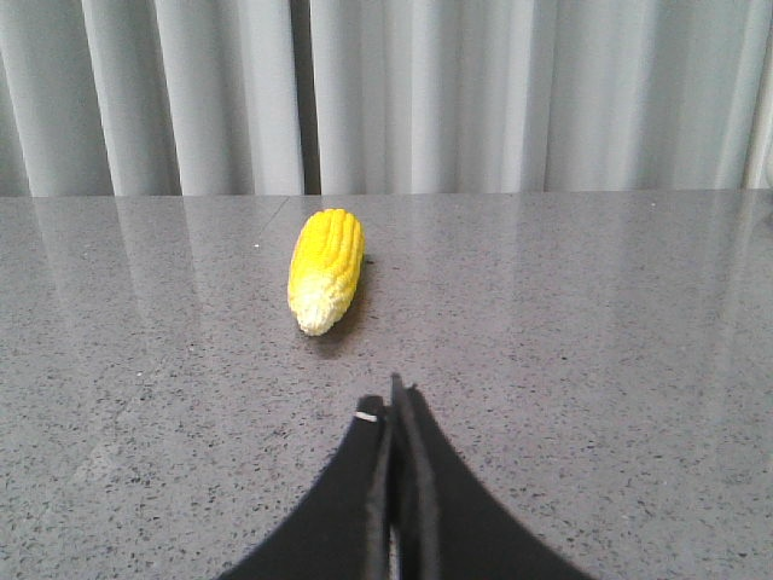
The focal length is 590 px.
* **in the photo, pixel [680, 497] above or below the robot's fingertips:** below
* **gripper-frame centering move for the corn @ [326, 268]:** 4.0 cm left; 5.7 cm down
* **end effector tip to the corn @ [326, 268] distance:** 26.5 cm
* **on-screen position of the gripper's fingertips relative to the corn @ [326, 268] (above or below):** below
